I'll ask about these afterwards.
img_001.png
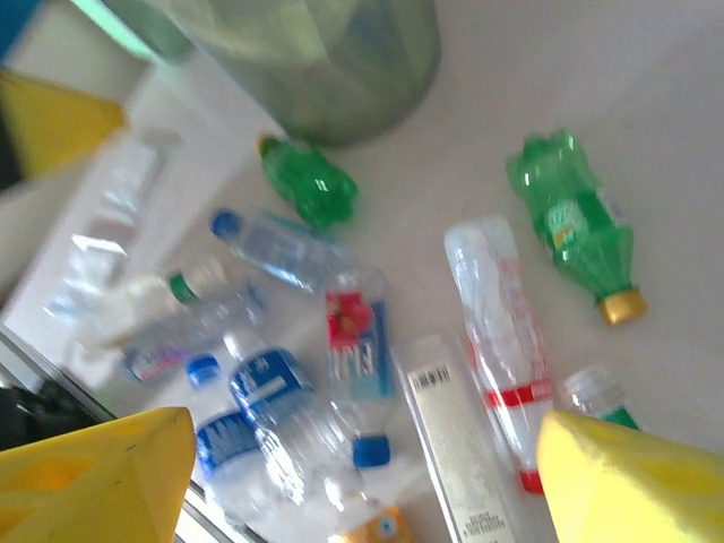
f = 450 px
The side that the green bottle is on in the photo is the right.
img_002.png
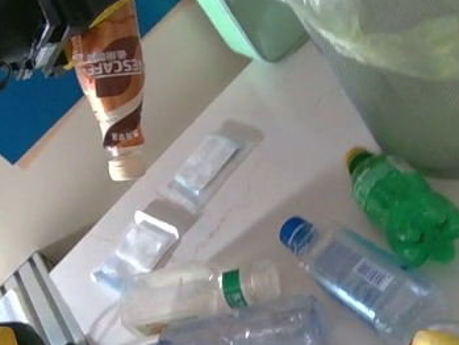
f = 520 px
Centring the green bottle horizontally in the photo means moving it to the left.
